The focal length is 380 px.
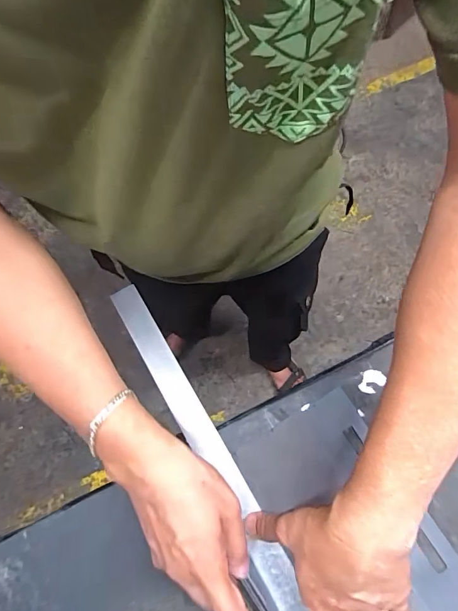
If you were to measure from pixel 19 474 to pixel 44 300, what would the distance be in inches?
48.55

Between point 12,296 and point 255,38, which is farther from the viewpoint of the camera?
point 12,296

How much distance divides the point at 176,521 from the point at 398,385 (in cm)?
19.1

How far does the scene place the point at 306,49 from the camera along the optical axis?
0.608 feet

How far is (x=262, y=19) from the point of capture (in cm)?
16.4

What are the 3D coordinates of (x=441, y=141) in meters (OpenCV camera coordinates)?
(0.864, -0.663, 1.501)

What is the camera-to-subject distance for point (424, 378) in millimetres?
215

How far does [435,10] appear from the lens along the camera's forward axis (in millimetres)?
167

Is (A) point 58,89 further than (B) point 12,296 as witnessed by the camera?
No

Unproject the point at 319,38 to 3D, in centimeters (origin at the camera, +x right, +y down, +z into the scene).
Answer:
(4.4, -12.9, 18.2)

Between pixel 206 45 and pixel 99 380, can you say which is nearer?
pixel 206 45

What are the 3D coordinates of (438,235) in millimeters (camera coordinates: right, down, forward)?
(121, -40, 214)

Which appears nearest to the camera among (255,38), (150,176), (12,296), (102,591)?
(255,38)

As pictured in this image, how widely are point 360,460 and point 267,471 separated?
6.00 inches

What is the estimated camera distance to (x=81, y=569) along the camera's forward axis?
1.198ft

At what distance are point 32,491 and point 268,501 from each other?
3.826 ft

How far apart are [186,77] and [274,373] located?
1.099 m

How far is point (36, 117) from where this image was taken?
0.246m

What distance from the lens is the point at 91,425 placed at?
29.1 centimetres

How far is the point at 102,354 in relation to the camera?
32.1 cm

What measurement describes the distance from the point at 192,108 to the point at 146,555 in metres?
0.382

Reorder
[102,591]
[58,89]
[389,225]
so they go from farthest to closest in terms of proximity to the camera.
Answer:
[389,225]
[102,591]
[58,89]

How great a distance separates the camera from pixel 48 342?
295 millimetres
